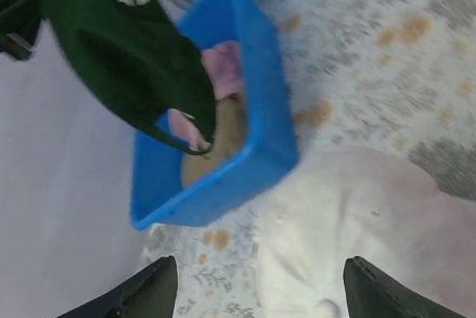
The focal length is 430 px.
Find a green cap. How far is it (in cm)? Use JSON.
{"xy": [118, 38], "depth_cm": 44.1}
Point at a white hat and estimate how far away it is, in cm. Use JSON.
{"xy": [347, 204], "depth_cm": 27.6}
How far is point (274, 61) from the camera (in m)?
0.71
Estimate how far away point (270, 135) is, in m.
0.58
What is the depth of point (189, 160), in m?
0.80
